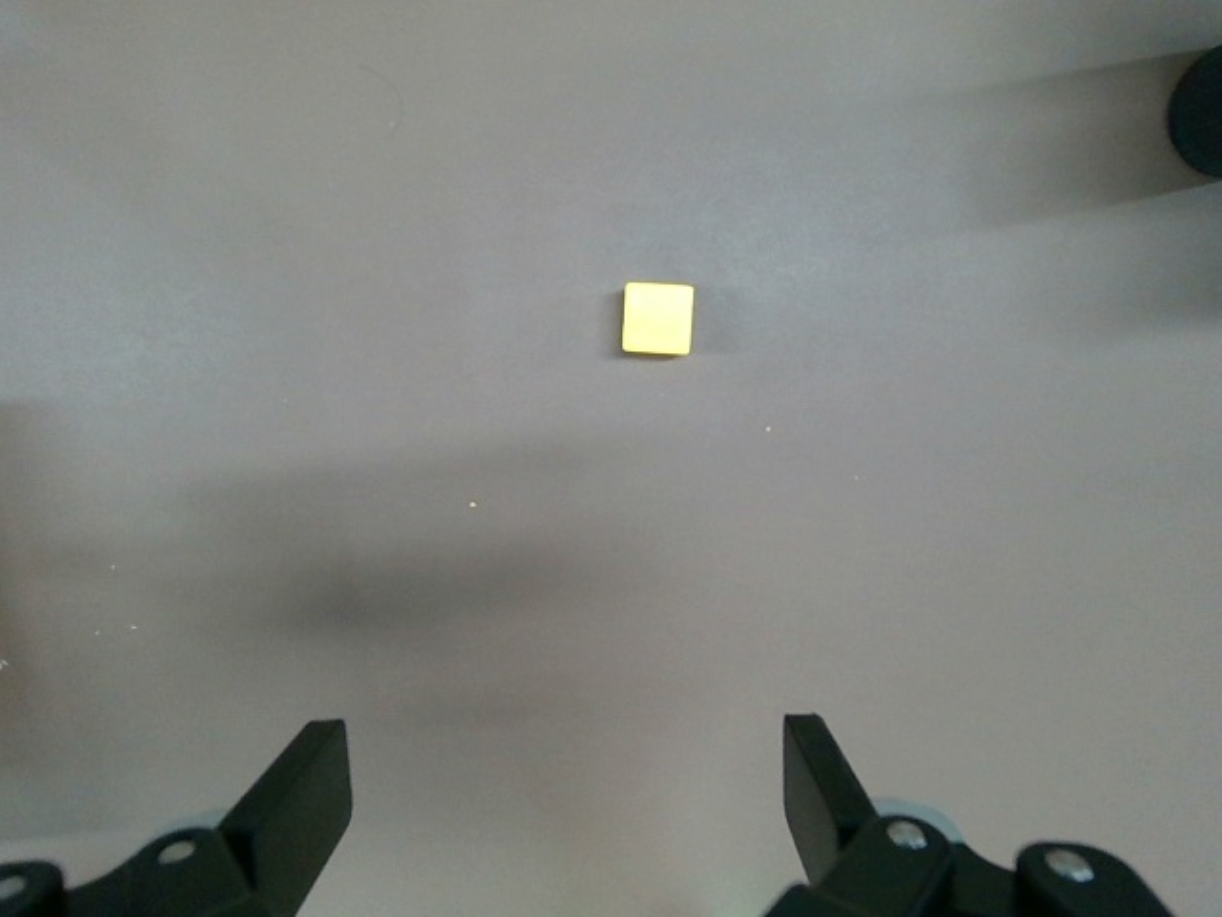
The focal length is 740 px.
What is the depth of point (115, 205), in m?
0.573
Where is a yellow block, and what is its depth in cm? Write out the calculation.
Location: (659, 310)
Endpoints: (656, 352), (660, 283)
Apparent span = √((660 − 656)² + (352 − 283)²) = 69 px
Actual span ≈ 5.0 cm
Depth = focal length × actual span / apparent span = 740 × 5.0 / 69 = 53.6 cm
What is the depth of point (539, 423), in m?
0.595
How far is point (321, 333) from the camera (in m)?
0.587
